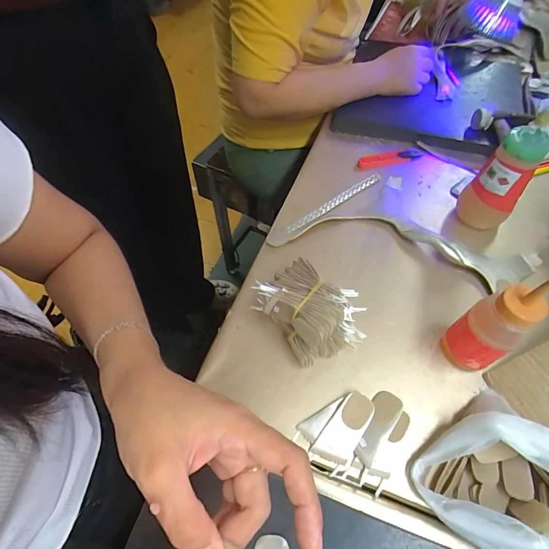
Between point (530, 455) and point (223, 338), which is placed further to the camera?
point (223, 338)

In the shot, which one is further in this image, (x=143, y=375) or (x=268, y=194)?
(x=268, y=194)

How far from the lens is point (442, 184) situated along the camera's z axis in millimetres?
519

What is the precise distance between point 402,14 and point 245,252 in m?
0.815

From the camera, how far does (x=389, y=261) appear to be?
1.492 ft

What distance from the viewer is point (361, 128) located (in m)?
0.598

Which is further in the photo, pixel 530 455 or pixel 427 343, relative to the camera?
pixel 427 343

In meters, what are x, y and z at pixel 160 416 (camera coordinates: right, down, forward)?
(-0.061, 0.076, 0.185)

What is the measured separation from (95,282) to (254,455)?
198 mm

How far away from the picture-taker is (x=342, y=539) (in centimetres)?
28.1

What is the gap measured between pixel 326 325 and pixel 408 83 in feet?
1.644

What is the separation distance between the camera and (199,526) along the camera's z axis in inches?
6.60

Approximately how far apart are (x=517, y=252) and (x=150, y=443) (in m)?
0.495

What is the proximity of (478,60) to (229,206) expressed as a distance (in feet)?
2.227

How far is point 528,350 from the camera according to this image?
35.3 centimetres

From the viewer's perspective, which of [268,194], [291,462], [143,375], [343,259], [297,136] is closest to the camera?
[291,462]

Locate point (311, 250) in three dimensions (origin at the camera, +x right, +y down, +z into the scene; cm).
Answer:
(4.9, -3.3, 46.5)

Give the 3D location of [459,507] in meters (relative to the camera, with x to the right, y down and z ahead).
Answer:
(0.152, 0.191, 0.284)

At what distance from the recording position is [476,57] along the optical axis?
0.695 m

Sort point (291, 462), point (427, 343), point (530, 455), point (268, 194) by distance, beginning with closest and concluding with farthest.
point (291, 462)
point (530, 455)
point (427, 343)
point (268, 194)

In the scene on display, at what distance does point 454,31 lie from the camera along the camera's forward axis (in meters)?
0.740

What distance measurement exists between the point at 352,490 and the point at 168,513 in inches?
8.62

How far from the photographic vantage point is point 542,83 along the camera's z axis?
640 millimetres
